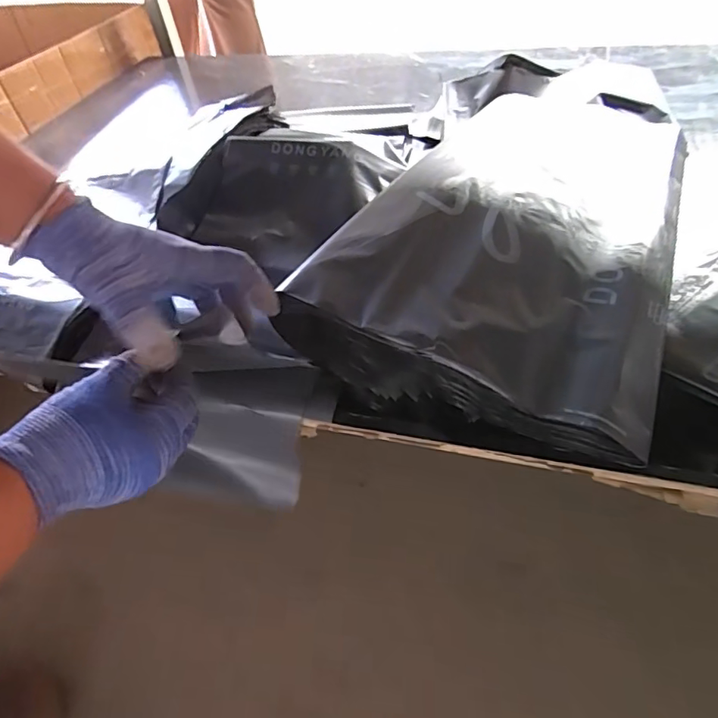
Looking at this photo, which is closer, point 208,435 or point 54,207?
point 54,207

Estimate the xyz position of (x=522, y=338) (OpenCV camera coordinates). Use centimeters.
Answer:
(14.7, -1.9, 45.3)

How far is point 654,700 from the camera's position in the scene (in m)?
0.55

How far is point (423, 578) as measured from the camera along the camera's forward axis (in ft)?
2.28

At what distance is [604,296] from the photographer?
50.0cm

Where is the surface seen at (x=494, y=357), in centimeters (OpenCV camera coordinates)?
(11.6, -0.2, 43.1)

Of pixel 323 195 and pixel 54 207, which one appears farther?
pixel 323 195

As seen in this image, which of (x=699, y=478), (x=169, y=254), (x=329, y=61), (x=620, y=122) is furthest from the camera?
(x=329, y=61)

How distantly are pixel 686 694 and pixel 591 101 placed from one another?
2.581 ft

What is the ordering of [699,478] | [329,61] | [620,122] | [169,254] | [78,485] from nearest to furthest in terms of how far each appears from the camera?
[78,485], [169,254], [699,478], [620,122], [329,61]

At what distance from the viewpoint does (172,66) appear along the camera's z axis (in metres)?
1.31

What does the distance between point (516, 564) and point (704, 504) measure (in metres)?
0.32

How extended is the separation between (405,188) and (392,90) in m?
0.53

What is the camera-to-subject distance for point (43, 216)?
0.30 metres

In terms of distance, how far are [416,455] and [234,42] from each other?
1.42 metres

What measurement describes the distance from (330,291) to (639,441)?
0.29 meters

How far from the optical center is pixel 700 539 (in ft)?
1.96

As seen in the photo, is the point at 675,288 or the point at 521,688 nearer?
the point at 675,288

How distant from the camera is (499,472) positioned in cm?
70.4

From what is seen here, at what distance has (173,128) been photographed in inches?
45.95

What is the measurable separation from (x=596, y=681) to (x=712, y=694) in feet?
0.37

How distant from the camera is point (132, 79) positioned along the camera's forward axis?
1.19m

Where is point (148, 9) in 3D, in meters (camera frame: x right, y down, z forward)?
(-0.523, -0.869, 1.254)
